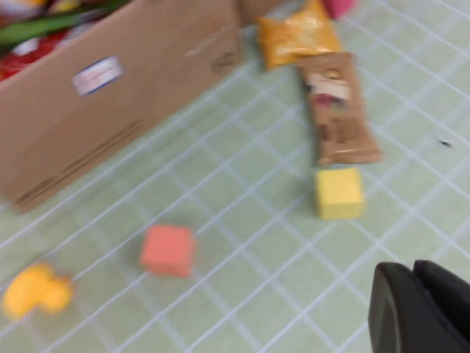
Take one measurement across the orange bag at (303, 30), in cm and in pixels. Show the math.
Actual span: about 8.6 cm
Edges: (260, 43), (330, 23)
Span in the image = sqrt((330 - 260)^2 + (43 - 23)^2) = 73 px
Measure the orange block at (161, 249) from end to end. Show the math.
Actual span: about 4.5 cm
Edges: (143, 247), (193, 253)
Span in the image = sqrt((193 - 143)^2 + (253 - 247)^2) = 50 px
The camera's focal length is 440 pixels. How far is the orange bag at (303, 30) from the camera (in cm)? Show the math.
Depth = focal length * actual span / span in the image = 440 * 8.6 / 73 = 51.8 cm
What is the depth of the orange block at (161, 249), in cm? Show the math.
Depth = focal length * actual span / span in the image = 440 * 4.5 / 50 = 39.6 cm
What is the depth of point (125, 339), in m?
0.393
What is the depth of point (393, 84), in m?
0.499
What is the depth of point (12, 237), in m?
0.450
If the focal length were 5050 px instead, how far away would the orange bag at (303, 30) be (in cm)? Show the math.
Depth = focal length * actual span / span in the image = 5050 * 8.6 / 73 = 594.9 cm
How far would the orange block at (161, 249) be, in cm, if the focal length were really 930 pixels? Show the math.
Depth = focal length * actual span / span in the image = 930 * 4.5 / 50 = 83.7 cm
